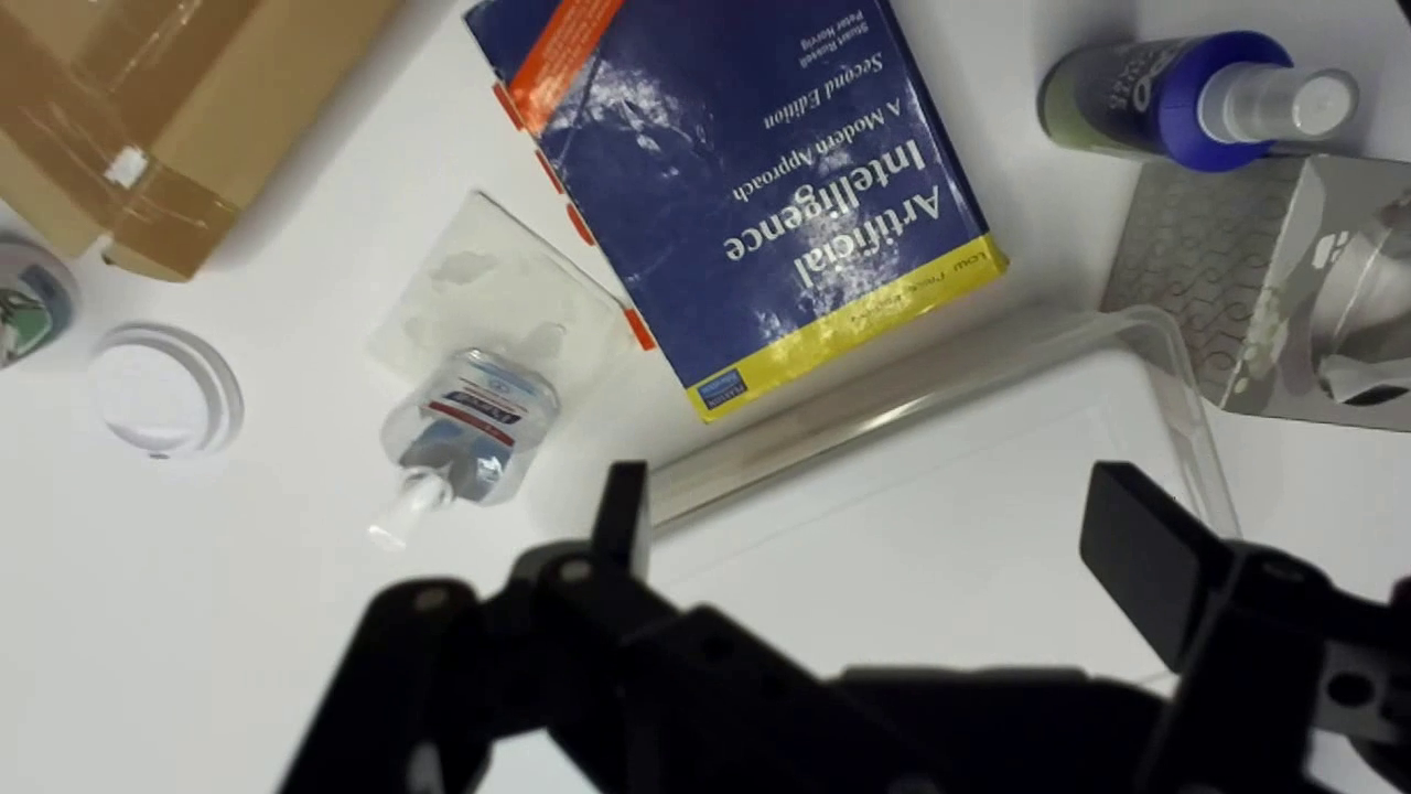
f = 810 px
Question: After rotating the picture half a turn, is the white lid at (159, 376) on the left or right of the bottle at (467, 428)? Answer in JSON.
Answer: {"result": "right"}

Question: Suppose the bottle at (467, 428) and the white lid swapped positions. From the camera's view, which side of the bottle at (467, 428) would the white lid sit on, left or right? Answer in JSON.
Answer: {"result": "right"}

